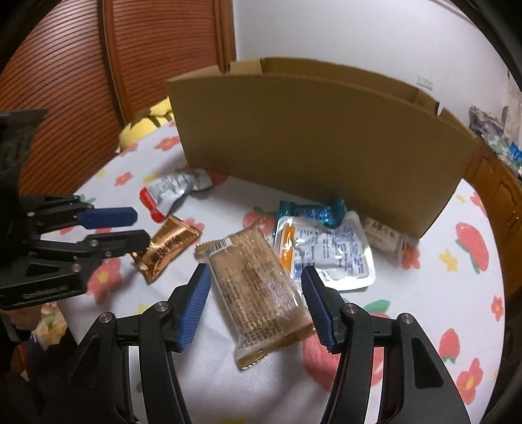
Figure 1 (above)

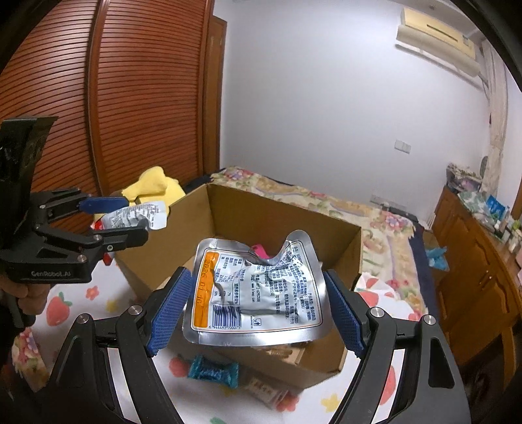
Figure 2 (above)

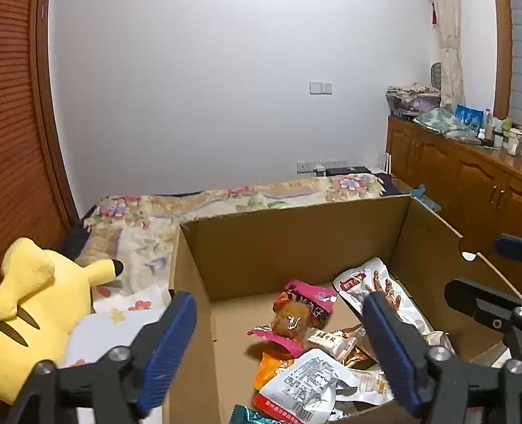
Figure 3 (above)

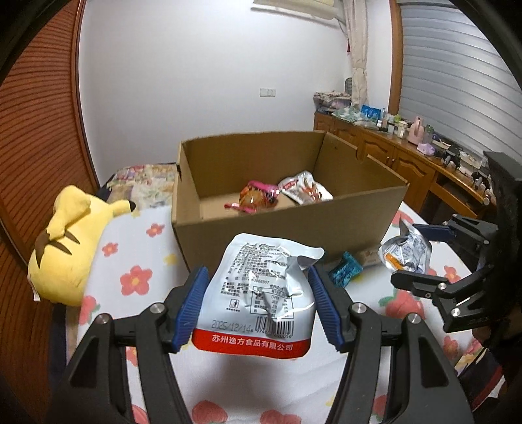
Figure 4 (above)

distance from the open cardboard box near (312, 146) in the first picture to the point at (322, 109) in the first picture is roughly 3.5 centimeters
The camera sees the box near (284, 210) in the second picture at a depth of 34.4 centimeters.
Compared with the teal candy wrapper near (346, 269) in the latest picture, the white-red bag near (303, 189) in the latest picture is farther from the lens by 14.8 centimeters.
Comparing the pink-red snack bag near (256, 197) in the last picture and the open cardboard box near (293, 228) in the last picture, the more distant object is the pink-red snack bag.
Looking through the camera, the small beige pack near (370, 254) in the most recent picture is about 26.6 centimeters away.
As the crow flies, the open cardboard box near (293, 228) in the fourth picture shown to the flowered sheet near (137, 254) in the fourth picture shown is 24.6 centimeters.
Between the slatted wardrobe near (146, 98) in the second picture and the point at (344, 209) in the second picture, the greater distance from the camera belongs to the point at (344, 209) in the second picture.
